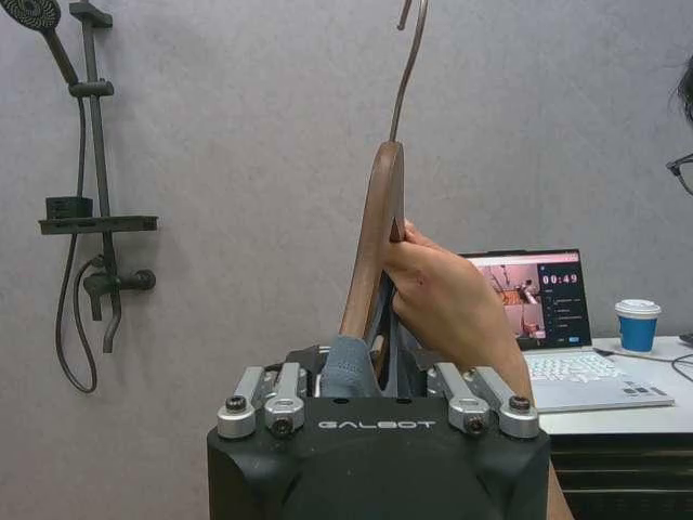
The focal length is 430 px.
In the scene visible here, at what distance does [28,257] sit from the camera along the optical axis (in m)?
1.26

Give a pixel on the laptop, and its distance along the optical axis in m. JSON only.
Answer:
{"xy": [534, 298], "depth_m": 0.982}

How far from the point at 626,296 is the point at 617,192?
0.935 ft

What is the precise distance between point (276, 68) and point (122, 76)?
439mm

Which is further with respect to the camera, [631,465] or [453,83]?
[453,83]

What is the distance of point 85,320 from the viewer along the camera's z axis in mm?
1268

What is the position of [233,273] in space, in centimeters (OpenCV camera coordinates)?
(-31.1, 2.9, 122.4)

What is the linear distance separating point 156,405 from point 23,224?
669 millimetres

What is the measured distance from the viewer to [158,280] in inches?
48.90

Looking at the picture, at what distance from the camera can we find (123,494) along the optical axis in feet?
4.35

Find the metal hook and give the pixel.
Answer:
(410,60)

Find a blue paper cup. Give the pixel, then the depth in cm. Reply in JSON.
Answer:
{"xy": [636, 324], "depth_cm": 97.6}

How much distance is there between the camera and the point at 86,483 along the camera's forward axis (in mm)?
1330

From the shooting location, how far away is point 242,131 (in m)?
1.18

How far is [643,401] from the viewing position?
0.74 meters

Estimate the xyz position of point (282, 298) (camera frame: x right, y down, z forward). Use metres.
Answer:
(-0.170, 0.101, 1.222)

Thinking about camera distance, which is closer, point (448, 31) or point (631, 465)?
point (631, 465)

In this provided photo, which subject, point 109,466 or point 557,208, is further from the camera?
point 109,466

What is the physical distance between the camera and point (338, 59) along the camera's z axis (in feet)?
3.74

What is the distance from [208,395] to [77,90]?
3.025 feet
